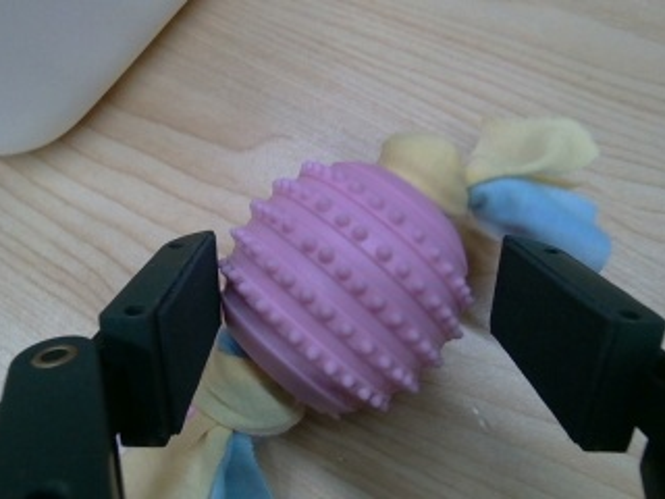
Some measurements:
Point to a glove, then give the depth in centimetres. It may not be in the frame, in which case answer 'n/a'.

n/a

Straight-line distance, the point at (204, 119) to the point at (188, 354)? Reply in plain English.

Just about 10.5 centimeters.

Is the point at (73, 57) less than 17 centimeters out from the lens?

yes

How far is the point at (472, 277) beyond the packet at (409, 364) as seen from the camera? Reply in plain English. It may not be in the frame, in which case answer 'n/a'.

n/a

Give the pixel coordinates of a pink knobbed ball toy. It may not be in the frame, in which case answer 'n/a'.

(348, 281)

